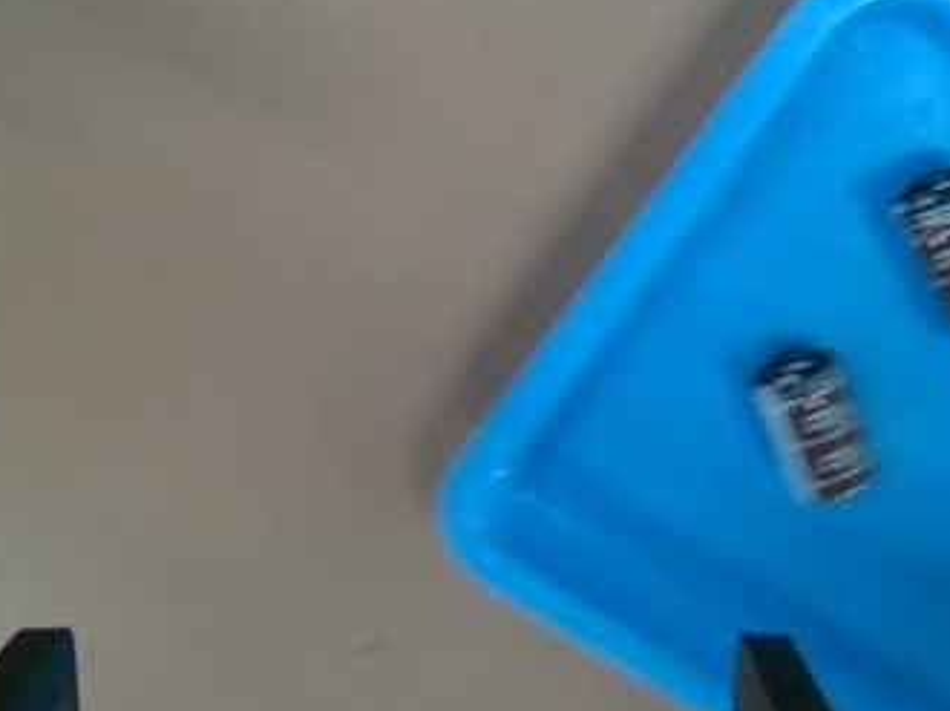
Would a 10 cm advance of the gripper leave its fingertips short of the spot where they're even with the electrolytic capacitor located at (x=948, y=214)?
[A] No
[B] Yes
B

Determine whether the electrolytic capacitor located at (x=948, y=214) lies to the left or right of the gripper fingers in image coordinates.
[A] right
[B] left
A

